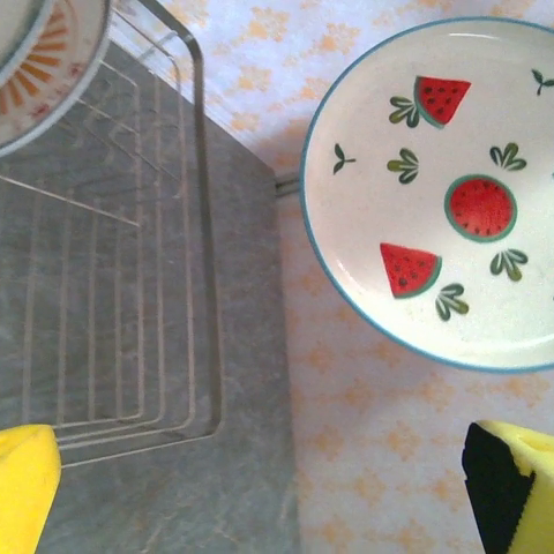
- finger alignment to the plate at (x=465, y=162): right: 12.0 centimeters, up: 1.8 centimeters
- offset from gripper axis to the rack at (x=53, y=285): left: 18.5 centimeters, down: 11.1 centimeters
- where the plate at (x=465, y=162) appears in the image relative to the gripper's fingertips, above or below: above
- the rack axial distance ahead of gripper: 29.0 centimeters
